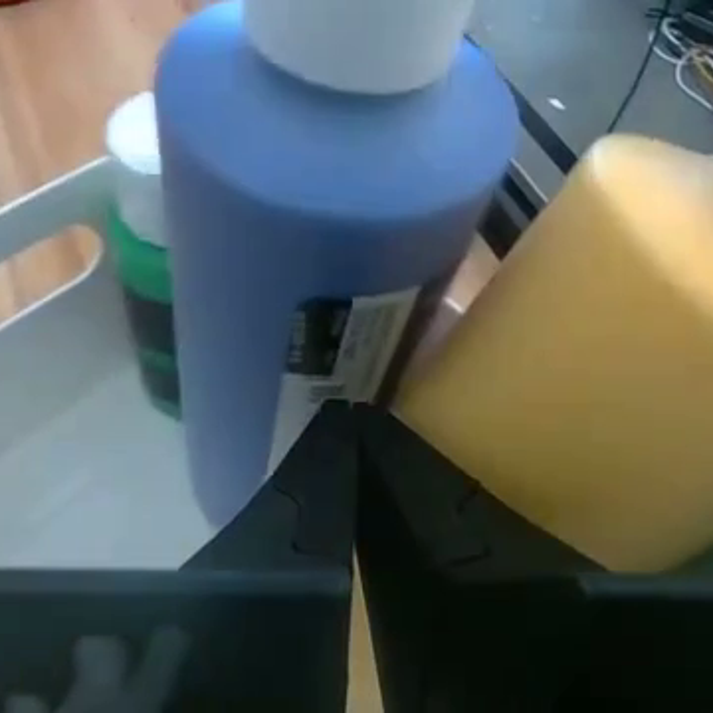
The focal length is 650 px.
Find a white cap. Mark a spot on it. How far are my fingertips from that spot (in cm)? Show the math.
Where the fingertips would meet: at (361, 469), depth ≈ 10.9 cm
White cap: at (359, 46), depth ≈ 7.4 cm
Ahead = object depth - fingertip depth = 7.4 - 10.9 = -3.5 cm
Right of the fingertips ≈ -0.4 cm
Down from the fingertips ≈ -5.5 cm
Total distance = √(ahead² + right² + down²) = √((-3.5)² + (-0.4)² + (-5.5)²) = 6.5 cm
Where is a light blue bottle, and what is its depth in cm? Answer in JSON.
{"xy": [337, 109], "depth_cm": 8.1}
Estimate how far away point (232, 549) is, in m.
0.061
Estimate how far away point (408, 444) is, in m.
0.087
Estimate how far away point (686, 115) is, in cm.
174.1
